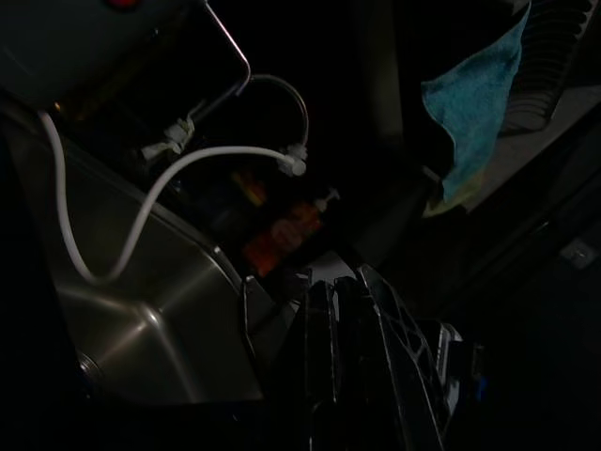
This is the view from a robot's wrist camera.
Does the gap between the lens and point <588, 257> exceed 50 cm? True or false? True.
Where along the depth axis is point <182, 384>, counting from the camera (centimetres)? About 65.5 cm.
If I'm looking through this camera, how far away is point <124, 298> (centimetres)? About 67.0 cm.
Can you tell me which is farther away, point <393, 65> or point <1, 133>? Point <393, 65>.
Checking: how far is point <456, 174> from my camera right now (centimetres)? About 57.1 cm.
Tell me the distance from the viewpoint to point <97, 186>. (in centimetres) About 50.0 cm.
